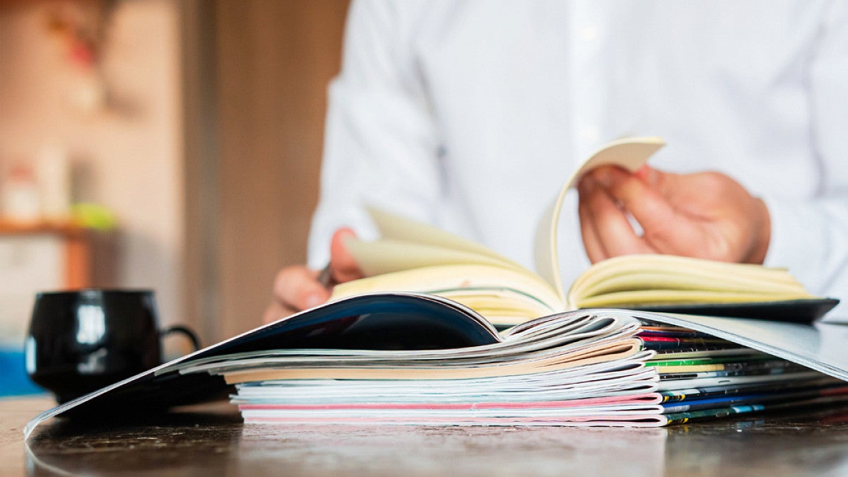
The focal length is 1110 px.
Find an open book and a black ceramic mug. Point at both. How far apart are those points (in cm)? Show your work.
Open book: at (591, 290), depth ≈ 60.7 cm
Black ceramic mug: at (92, 338), depth ≈ 72.3 cm
Offset across the image ≈ 31.0 cm
Depth offset = 72.3 − 60.7 = 11.6 cm
Straight-line distance = √(offset across the image² + depth offset²) = √(31.0² + 11.6²) = 33.1 cm
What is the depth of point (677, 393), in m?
0.563
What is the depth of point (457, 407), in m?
0.575
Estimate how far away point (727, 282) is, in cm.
62.3
